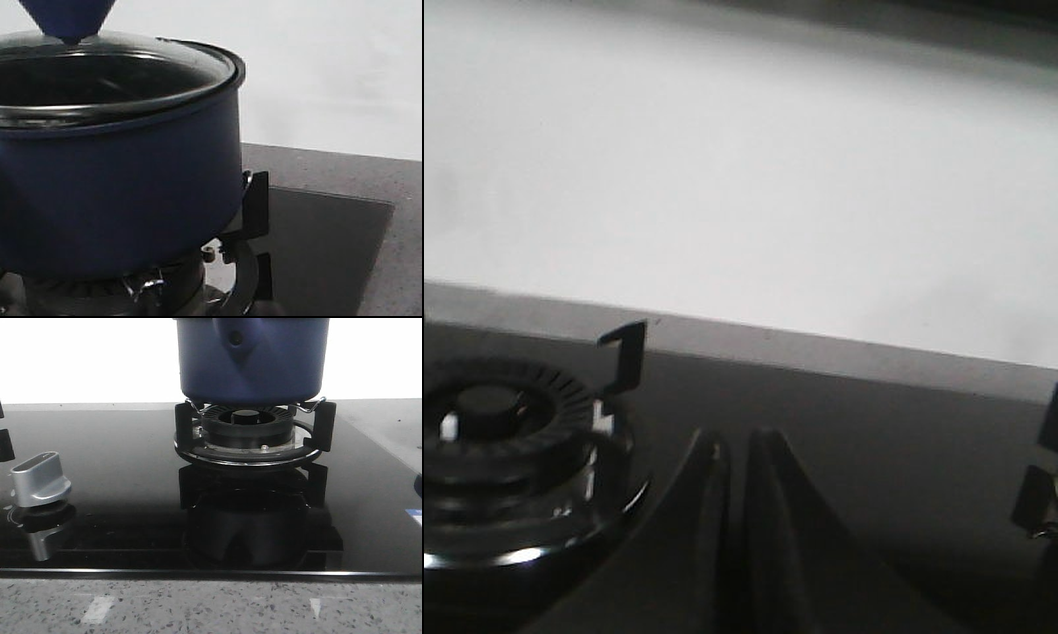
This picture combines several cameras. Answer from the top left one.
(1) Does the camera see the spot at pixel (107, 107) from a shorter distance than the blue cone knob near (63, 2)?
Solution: yes
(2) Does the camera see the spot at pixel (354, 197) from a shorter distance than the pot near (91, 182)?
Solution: no
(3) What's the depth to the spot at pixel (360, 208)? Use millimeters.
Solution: ~465 mm
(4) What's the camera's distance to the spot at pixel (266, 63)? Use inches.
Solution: ~23.0 in
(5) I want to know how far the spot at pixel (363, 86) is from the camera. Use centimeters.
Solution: ~56.3 cm
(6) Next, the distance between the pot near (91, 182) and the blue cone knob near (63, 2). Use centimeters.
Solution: ~9.3 cm
